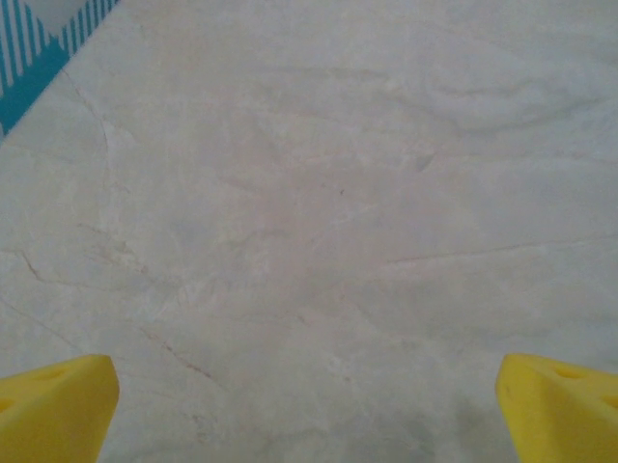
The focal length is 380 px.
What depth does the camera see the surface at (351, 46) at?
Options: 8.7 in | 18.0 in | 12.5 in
8.7 in
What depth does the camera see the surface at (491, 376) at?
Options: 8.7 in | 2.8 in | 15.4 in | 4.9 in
4.9 in
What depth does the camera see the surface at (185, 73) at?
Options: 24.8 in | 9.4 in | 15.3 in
9.4 in
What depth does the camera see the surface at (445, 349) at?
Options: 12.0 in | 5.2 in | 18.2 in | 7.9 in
5.2 in
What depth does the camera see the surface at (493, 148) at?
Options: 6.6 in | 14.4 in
6.6 in
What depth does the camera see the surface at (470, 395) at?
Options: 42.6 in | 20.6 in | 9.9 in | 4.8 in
4.8 in
